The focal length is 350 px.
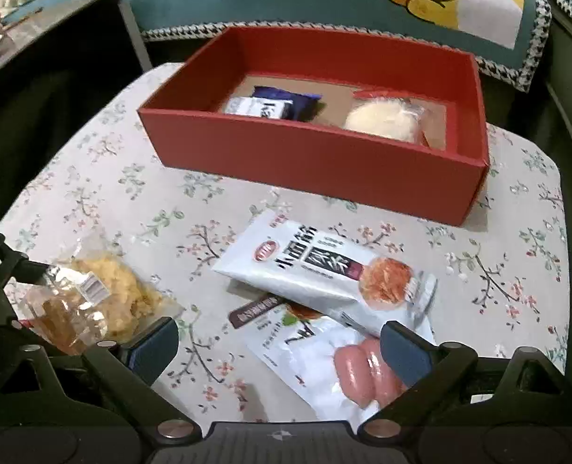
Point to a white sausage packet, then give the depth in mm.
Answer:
[329, 359], 193 mm

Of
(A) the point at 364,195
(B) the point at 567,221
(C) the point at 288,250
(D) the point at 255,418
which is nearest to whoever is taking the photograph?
(D) the point at 255,418

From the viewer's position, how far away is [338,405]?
0.578 ft

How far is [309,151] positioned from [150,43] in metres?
0.54

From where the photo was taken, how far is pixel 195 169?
0.32 meters

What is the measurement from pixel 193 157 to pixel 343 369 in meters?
0.22

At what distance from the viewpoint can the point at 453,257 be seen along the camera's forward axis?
0.802 ft

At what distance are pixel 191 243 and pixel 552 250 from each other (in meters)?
0.31

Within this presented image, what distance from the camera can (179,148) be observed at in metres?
0.30

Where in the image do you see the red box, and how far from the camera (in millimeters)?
[329,162], 256 millimeters

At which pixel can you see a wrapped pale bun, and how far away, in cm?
[385, 118], 26.1 cm

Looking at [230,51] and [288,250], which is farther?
[230,51]

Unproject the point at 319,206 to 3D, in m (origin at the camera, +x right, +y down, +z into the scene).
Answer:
(0.027, -0.021, 0.285)

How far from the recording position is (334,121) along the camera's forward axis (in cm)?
34.4

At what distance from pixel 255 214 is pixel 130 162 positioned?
168mm

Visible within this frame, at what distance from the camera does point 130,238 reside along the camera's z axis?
0.29 m

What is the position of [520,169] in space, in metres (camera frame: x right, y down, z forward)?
(0.235, -0.065, 0.292)

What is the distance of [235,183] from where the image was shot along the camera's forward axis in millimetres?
309

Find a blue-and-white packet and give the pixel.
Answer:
(273, 104)

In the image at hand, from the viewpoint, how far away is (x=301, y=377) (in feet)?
0.62

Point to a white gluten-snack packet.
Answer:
(324, 275)

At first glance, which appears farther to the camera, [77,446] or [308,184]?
[308,184]
